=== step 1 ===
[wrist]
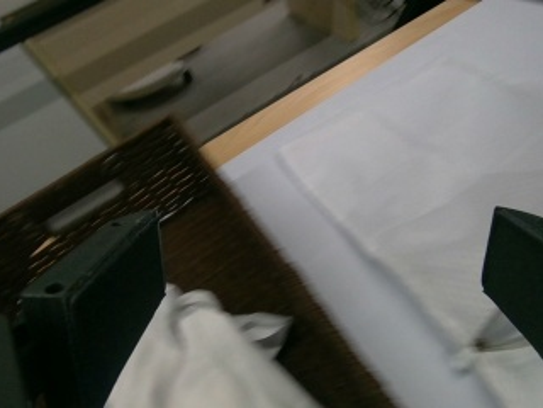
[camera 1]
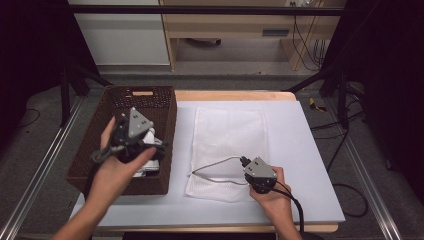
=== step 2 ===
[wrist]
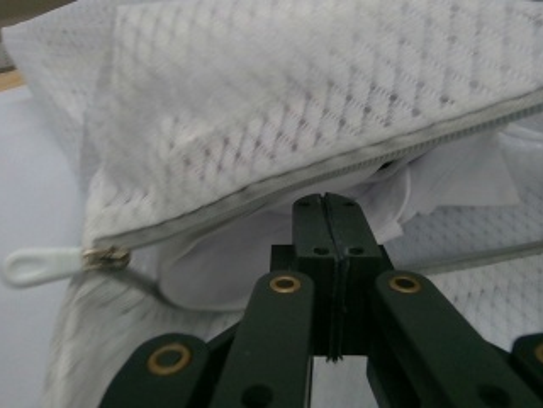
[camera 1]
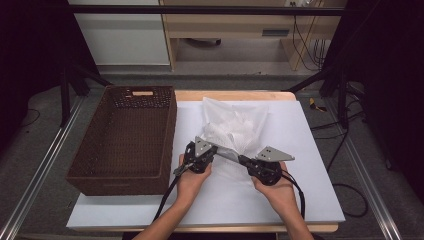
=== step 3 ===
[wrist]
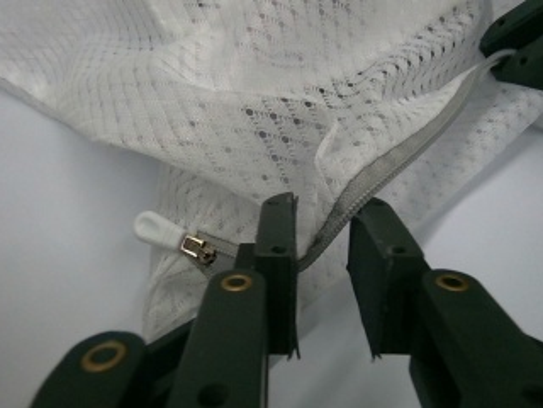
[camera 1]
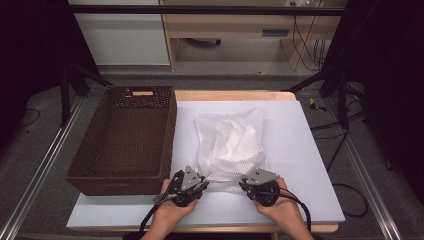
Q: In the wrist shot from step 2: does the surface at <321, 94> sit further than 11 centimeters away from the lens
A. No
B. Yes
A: A
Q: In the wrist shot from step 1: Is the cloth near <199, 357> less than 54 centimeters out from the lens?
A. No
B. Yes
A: B
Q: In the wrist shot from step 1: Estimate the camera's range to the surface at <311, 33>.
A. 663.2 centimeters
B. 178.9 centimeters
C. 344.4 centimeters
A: B
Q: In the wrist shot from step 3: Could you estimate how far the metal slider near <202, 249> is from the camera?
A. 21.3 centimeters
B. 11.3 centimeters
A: B
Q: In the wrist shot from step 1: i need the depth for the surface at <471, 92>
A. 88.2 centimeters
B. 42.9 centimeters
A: B
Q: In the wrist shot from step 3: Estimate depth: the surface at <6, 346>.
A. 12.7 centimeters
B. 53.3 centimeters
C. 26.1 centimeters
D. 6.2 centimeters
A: A
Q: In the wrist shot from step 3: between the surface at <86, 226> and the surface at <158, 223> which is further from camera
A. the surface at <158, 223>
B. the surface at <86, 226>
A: B
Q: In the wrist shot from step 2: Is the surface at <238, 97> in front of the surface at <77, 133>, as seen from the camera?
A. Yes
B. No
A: A
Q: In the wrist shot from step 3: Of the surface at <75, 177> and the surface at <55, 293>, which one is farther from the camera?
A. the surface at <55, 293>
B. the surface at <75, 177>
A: B
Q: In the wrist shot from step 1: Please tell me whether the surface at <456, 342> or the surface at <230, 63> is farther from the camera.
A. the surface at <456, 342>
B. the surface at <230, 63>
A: B
